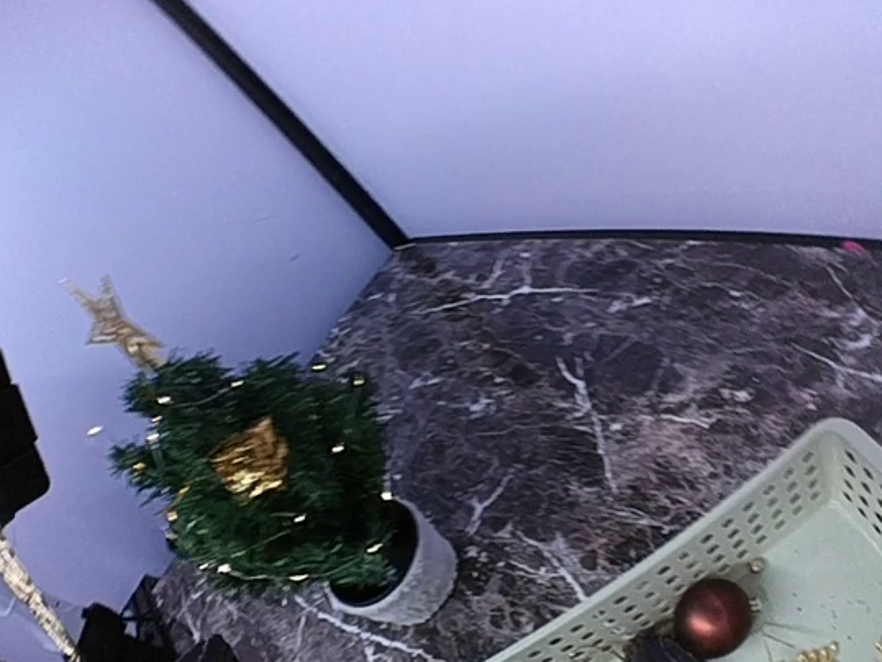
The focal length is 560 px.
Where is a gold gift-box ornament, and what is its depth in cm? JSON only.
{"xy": [248, 462], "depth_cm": 29.9}
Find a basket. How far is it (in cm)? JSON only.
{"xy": [850, 577], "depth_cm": 26.3}
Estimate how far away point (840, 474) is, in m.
0.272
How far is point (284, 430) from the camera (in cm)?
32.2
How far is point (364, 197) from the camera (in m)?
0.914
